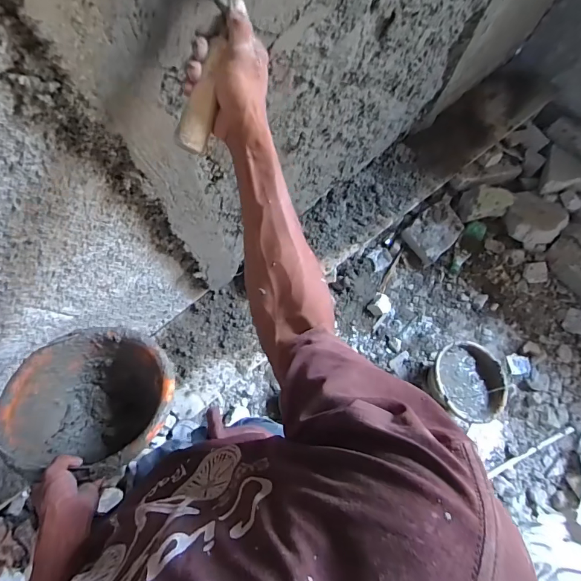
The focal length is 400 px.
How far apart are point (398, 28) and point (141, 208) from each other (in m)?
0.576

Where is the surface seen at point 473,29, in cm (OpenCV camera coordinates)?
(46.3, -66.1, 101.3)

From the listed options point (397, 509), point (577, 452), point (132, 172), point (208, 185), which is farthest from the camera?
point (577, 452)

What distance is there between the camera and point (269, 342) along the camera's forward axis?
428 millimetres

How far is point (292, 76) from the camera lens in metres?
0.657

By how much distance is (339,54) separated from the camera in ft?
2.261

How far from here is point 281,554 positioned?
0.692 feet

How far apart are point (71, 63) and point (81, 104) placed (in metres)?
0.051

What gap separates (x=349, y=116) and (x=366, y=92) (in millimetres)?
65

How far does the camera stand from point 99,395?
77.7 cm

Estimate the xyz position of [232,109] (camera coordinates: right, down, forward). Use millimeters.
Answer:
(-58, -182, 401)

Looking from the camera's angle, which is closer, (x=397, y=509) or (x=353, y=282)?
(x=397, y=509)

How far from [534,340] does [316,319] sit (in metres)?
1.472

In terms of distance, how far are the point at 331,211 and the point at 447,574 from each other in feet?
4.348

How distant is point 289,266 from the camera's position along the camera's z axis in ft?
1.367

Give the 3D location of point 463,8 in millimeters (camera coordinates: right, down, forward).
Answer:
(384, -626, 887)

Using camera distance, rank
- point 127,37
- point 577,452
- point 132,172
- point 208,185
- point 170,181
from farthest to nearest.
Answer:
point 577,452 > point 208,185 > point 170,181 > point 132,172 > point 127,37

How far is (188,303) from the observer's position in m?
1.437

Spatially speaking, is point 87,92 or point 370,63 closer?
point 87,92

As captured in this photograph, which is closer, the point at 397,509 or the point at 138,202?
the point at 397,509

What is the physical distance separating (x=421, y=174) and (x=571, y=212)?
594 millimetres

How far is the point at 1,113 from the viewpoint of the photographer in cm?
40.8

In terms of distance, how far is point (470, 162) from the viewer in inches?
59.59
